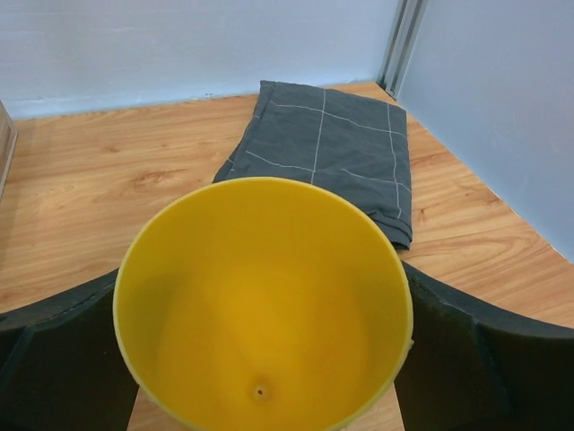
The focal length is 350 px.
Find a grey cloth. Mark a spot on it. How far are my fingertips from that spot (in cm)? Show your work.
Where the fingertips would meet: pixel (269, 259), depth ≈ 14.9 cm
Grey cloth: pixel (337, 141), depth ≈ 38.7 cm
Forward = object depth - fingertip depth = 38.7 - 14.9 = 23.8 cm
Right of the fingertips ≈ 6.6 cm
Down from the fingertips ≈ -10.0 cm
Total distance = √(forward² + right² + down²) = √(23.8² + 6.6² + (-10.0)²) = 26.6 cm
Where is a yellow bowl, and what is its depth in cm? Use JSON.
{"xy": [264, 307], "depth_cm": 15.1}
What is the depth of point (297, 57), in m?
0.529
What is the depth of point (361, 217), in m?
0.114
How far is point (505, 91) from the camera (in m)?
0.417
